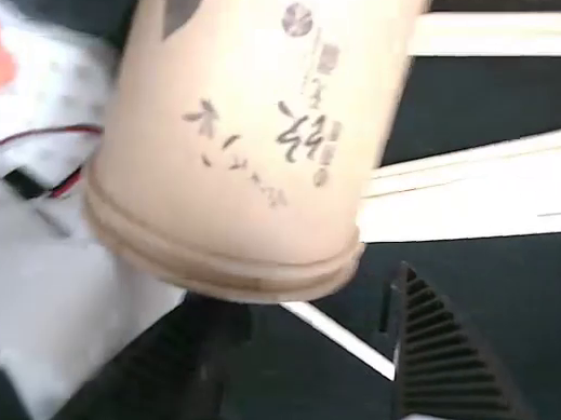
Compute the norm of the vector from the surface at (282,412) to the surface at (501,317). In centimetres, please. roughly 10.3 centimeters
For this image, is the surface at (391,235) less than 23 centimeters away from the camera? yes
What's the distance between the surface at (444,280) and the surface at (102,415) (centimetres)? roughly 13.7 centimeters
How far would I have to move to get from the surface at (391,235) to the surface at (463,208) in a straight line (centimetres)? roughly 2.7 centimeters
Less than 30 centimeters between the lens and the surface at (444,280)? yes
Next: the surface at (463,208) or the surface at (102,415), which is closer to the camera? the surface at (102,415)
